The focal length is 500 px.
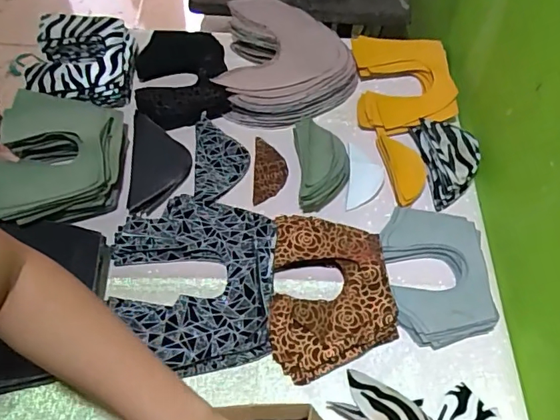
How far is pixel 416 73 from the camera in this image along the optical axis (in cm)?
75.4

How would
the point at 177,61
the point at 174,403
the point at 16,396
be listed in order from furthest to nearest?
1. the point at 177,61
2. the point at 16,396
3. the point at 174,403

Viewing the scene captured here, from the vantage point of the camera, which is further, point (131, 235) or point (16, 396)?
point (131, 235)

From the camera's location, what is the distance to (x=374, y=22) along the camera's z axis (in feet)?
2.891

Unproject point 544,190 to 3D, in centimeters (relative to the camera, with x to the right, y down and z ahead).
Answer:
(26.7, -2.0, 51.1)

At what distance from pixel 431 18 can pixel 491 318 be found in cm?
58.9

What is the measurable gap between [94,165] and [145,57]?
222mm

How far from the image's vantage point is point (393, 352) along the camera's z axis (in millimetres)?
554

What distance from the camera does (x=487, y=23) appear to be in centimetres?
69.2

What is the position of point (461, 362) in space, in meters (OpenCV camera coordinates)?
(0.196, 0.165, 0.548)

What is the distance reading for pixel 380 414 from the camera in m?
0.498

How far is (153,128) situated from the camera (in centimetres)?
66.5

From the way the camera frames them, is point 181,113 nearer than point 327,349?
No

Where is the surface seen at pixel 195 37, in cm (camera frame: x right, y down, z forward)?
(-12.9, -26.4, 75.1)

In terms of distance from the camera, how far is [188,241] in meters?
0.577

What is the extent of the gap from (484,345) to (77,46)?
677 mm

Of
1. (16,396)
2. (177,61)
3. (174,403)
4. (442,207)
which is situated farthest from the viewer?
(177,61)

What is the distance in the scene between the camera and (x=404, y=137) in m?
0.704

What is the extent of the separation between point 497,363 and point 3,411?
1.687 ft

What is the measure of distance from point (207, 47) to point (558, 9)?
464 millimetres

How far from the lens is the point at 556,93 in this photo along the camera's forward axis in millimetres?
499

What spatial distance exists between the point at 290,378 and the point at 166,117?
386 millimetres
